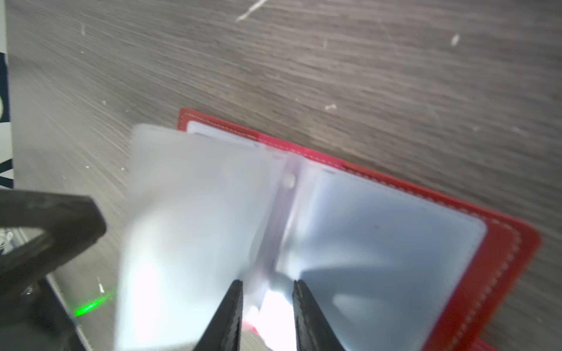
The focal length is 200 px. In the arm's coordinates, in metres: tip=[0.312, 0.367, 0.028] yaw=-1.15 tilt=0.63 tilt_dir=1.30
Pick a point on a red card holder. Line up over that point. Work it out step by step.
Red card holder: at (457, 328)
Spot straight below the gripper: (281, 280)
Offset right in the image ≈ 0.069 m
Offset up in the image ≈ 0.001 m
Image right, in the arm's axes = (cos(yaw), sin(yaw)) = (cos(-1.15), sin(-1.15)) = (0.408, -0.913)
Image up, in the arm's axes = (-sin(yaw), cos(yaw)) = (0.913, 0.408)
Move = offset right × image right + offset up × image up = 0.069 × (0.408, -0.913) + 0.001 × (0.913, 0.408) = (0.029, -0.063) m
New position = tip + move = (0.312, 0.367) + (0.029, -0.063) = (0.341, 0.304) m
Length of the move = √(0.029² + (-0.063)²) = 0.069 m
Lined up to begin with (within 0.02 m)? 0.069 ≥ 0.02, so no
